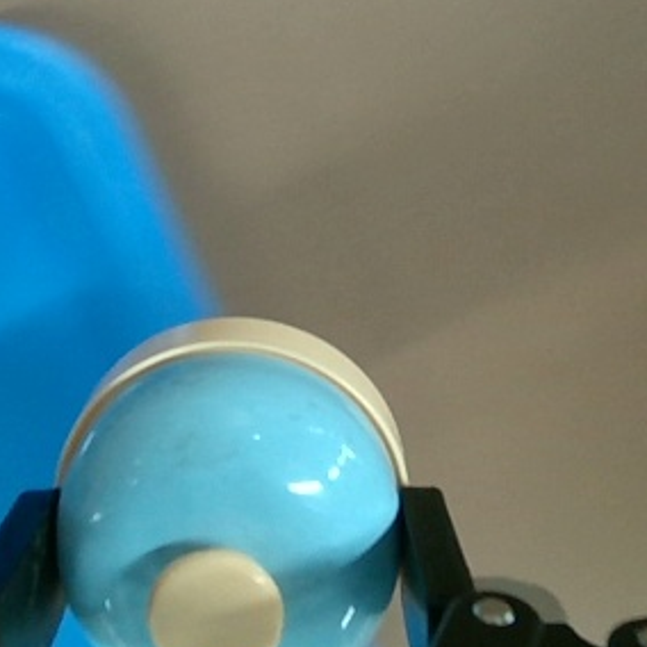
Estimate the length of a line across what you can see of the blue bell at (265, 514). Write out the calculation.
Physical span: about 5.3 cm
Edge pixels: (58, 514), (399, 514)
Span in the image = 399 - 58 = 341 px
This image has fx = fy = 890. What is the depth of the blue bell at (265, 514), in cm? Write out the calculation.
Distance = focal length * physical span / span in the image = 890 * 5.3 / 341 = 13.8 cm
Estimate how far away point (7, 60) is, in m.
0.196
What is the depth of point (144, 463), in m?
0.130
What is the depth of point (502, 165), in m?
0.278
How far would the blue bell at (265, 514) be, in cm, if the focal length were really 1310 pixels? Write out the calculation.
Distance = focal length * physical span / span in the image = 1310 * 5.3 / 341 = 20.4 cm
